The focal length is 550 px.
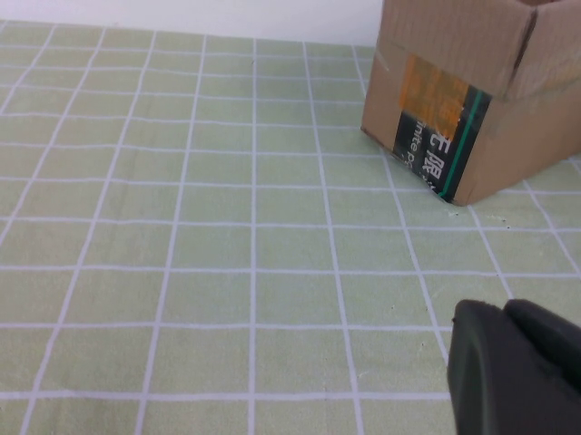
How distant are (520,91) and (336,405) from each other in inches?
8.58

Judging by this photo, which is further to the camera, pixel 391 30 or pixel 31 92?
pixel 31 92

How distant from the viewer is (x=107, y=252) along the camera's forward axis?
35.7cm

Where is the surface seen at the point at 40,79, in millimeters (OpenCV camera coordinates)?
(-238, -141, 533)

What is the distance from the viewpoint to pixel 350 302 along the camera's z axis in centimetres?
32.4

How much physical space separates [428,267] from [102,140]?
0.926 ft

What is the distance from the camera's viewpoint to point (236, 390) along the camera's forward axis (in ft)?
0.918

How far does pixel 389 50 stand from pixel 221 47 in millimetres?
247

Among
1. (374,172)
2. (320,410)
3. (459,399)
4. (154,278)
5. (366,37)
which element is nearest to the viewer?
(459,399)

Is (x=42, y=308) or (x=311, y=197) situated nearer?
(x=42, y=308)

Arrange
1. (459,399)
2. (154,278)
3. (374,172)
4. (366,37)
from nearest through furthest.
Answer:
(459,399)
(154,278)
(374,172)
(366,37)

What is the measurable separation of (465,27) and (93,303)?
278 millimetres

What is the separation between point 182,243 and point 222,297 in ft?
0.188

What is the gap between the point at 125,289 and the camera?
332 mm

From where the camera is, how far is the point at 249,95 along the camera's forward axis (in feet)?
1.685

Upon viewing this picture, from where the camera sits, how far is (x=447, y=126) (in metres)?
0.378

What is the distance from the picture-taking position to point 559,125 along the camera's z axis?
0.407m

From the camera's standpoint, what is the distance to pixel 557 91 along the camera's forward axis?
371mm

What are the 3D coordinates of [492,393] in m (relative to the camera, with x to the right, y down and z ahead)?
(0.027, 0.023, 0.074)

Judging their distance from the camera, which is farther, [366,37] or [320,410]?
[366,37]

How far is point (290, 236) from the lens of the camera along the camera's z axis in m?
0.368

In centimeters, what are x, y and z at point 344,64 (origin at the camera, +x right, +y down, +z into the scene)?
(5.9, -16.4, 56.3)

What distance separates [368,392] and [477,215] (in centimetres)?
17.3
